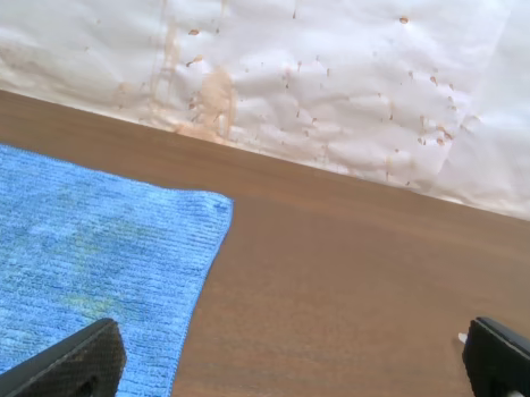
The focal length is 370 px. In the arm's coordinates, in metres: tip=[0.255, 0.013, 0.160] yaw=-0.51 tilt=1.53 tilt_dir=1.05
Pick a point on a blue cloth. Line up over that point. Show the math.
Blue cloth: at (69, 245)
Going straight down, the gripper lands: below the image
Gap right in the image ≈ -0.172 m
Gap up in the image ≈ 0.193 m
Image right, in the arm's axes = (cos(yaw), sin(yaw)) = (cos(-0.51), sin(-0.51)) = (0.873, -0.488)
Image up, in the arm's axes = (-sin(yaw), cos(yaw)) = (0.488, 0.873)
Move = gap right * image right + gap up * image up = -0.172 * (0.873, -0.488) + 0.193 * (0.488, 0.873) = (-0.056, 0.252) m
Goal = tip + move = (0.255, 0.013) + (-0.056, 0.252) = (0.199, 0.265) m
Distance to move = sqrt((-0.056)^2 + 0.252^2) = 0.258 m
Lined up before moving (within 0.02 m)? 0.258 >= 0.02, so no
